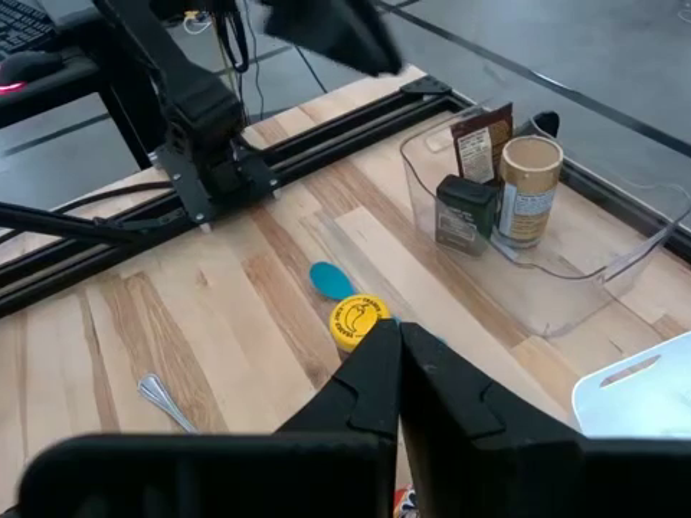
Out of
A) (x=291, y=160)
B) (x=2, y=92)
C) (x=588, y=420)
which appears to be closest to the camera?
(x=588, y=420)

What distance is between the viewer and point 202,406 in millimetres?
455

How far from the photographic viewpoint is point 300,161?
2.213ft

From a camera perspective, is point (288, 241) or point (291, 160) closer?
point (288, 241)

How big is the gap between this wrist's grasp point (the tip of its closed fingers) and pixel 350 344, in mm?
252

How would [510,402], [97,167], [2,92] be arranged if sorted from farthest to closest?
[97,167] → [2,92] → [510,402]

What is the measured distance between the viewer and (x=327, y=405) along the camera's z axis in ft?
0.215

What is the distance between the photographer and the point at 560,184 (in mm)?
593

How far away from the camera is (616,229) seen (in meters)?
0.531

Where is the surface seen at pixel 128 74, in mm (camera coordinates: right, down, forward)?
(-407, -348, 886)

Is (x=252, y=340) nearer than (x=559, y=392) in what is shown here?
No

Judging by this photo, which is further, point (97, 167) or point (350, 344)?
point (97, 167)

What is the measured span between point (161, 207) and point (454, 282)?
0.406 meters

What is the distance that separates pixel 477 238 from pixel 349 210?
17.9 centimetres

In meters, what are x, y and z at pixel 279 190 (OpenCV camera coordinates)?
(-0.091, -0.095, 0.657)

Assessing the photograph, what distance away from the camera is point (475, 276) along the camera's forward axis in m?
0.514

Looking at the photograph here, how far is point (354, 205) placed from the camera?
622 millimetres

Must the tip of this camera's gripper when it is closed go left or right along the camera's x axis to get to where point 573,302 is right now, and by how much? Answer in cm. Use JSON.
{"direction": "right", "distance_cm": 22.2}

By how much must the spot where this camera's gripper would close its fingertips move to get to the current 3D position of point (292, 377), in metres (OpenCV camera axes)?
(-0.065, 0.098, 0.355)

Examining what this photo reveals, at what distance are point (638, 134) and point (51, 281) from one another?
2.342 m

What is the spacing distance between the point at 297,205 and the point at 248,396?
0.277 metres

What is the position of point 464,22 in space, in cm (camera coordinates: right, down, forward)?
(78.5, -156.3, 306.4)

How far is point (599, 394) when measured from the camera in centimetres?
35.4

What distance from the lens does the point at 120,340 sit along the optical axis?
523 millimetres

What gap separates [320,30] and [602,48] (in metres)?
2.974

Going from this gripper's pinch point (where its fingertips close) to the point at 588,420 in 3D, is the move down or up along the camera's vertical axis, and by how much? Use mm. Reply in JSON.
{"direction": "down", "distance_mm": 105}

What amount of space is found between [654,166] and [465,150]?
72.98 inches
